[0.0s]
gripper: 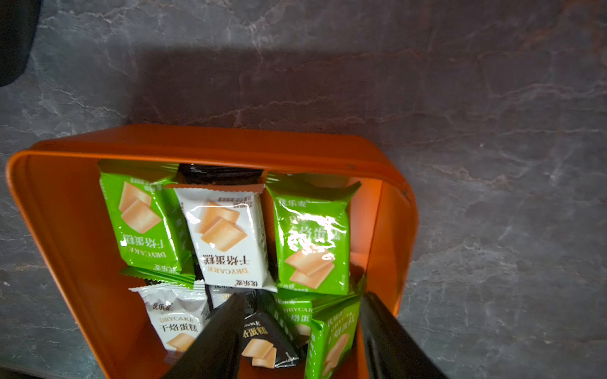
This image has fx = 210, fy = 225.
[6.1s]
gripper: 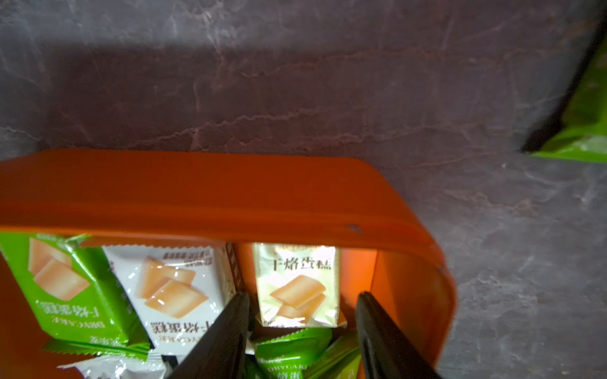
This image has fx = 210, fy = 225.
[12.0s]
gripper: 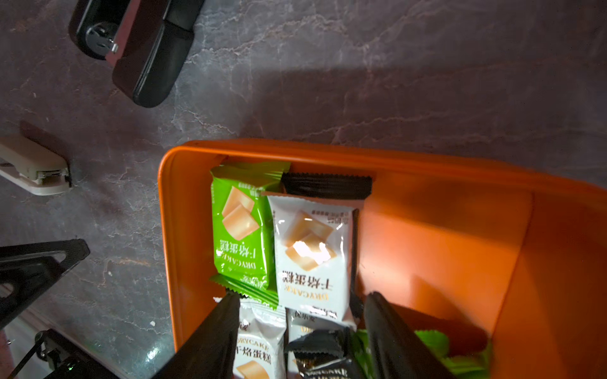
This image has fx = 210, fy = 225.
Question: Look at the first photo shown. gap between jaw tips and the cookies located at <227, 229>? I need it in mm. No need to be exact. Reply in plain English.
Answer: The straight-line distance between the gripper tips and the cookies located at <227, 229> is 59 millimeters.

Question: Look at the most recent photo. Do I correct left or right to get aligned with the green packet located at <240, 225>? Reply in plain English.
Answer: In the photo, the green packet located at <240, 225> is found to the left of the gripper.

